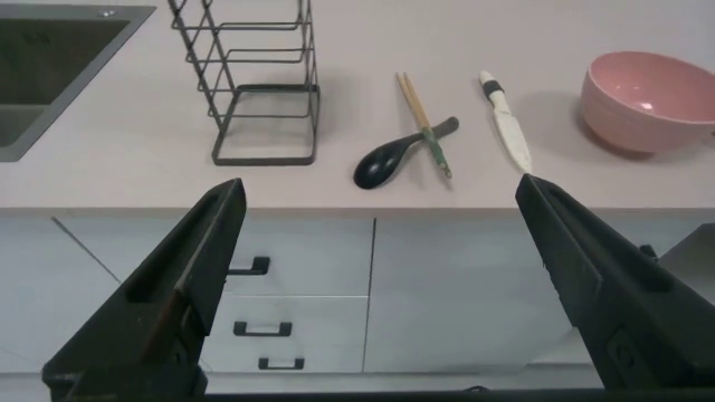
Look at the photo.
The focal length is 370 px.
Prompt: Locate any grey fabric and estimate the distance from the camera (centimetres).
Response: I'd need a view that shows the grey fabric, and this one doesn't.

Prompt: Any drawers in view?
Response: Yes

